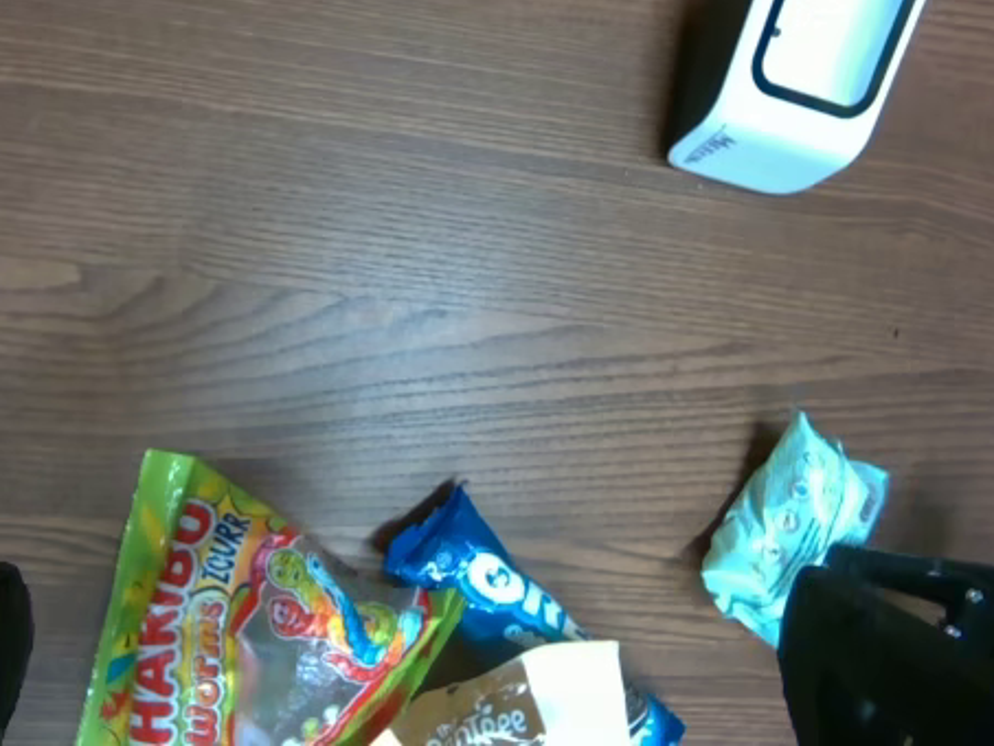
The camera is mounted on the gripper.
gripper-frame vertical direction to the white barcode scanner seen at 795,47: up
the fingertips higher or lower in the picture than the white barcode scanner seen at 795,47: lower
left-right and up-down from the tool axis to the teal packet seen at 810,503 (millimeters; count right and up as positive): +226, -171
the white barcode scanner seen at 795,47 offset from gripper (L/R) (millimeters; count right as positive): +199
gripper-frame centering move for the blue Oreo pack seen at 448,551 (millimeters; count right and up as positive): +26, -168
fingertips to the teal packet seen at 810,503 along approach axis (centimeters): 24.1
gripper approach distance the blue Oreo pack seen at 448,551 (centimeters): 20.0
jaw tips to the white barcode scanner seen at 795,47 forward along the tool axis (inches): 12.3
